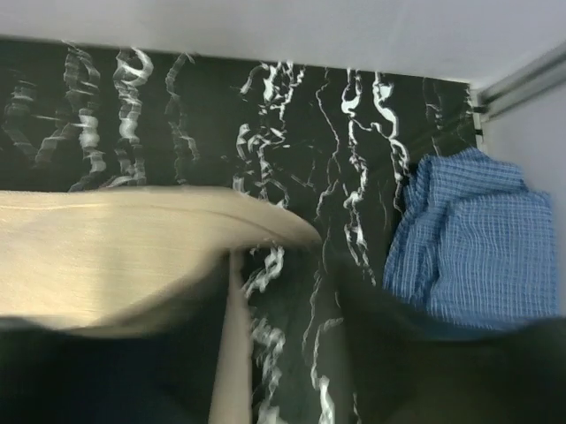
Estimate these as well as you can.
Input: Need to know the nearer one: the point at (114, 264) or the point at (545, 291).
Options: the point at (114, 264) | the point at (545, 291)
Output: the point at (114, 264)
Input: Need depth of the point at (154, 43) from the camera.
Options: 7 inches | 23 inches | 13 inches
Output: 13 inches
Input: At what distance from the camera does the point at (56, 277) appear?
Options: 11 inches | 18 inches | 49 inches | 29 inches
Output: 11 inches
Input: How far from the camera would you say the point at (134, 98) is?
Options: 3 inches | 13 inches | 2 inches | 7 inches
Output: 13 inches
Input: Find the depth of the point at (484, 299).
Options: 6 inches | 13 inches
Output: 13 inches
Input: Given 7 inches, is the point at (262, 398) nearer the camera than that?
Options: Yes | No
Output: No
